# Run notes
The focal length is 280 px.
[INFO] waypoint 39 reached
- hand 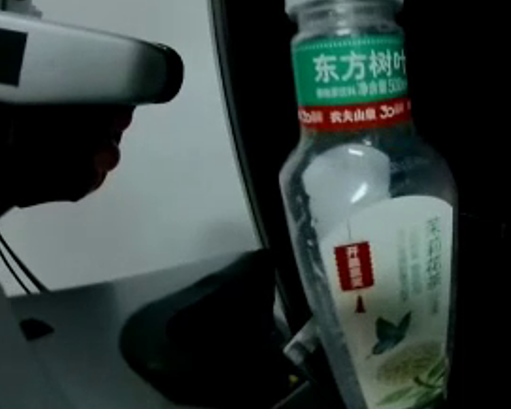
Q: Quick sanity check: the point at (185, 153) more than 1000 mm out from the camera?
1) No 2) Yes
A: 1
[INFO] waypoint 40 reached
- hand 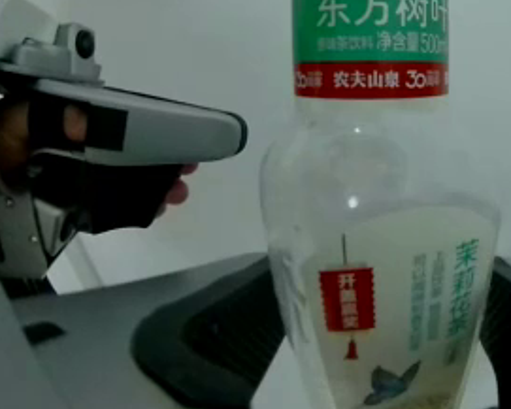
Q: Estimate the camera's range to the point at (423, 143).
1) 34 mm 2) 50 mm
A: 2
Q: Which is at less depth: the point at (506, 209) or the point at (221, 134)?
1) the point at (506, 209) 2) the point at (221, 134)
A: 2
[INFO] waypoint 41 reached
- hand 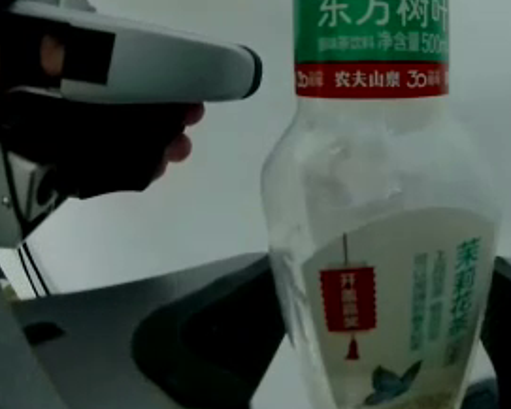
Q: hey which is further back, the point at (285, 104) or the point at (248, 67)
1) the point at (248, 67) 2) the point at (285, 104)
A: 2
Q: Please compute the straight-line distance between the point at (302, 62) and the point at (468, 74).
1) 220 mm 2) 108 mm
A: 1
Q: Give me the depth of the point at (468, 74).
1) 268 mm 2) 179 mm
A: 2
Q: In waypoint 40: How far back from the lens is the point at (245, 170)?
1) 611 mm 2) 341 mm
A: 2
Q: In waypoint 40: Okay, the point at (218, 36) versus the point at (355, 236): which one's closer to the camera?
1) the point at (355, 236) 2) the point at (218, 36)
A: 1
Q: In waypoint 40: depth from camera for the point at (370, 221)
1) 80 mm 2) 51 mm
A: 2
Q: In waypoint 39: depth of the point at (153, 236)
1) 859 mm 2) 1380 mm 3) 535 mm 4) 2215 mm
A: 3
